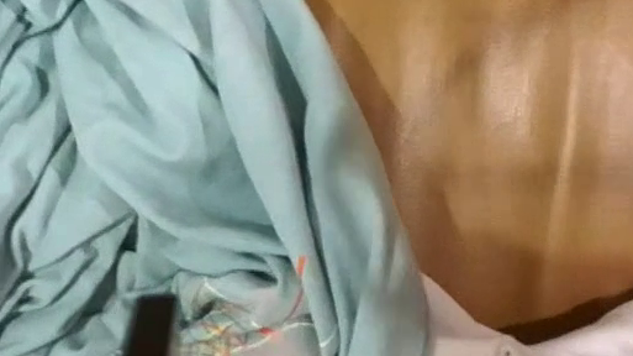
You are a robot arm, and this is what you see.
Tell me which of the blue-grey fabric at (19, 98) and the spot at (568, 167) sits nearer to the lens. Answer in JSON.
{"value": "blue-grey fabric at (19, 98)"}
Tell me which of the spot at (164, 336) and the spot at (290, 16) sits nearer to the lens. Answer in JSON.
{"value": "spot at (164, 336)"}
Tell me which of the spot at (214, 9) and the spot at (585, 63) sits nearer to the lens. Answer in JSON.
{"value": "spot at (214, 9)"}
Tell me which of the spot at (600, 3) and the spot at (279, 277) sits nearer to the lens. Answer in JSON.
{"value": "spot at (279, 277)"}
